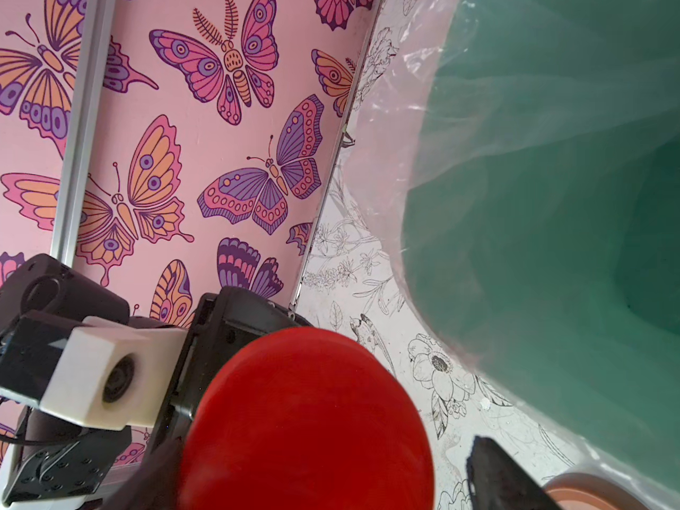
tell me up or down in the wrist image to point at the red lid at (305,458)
up
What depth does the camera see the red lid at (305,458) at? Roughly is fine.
8 cm
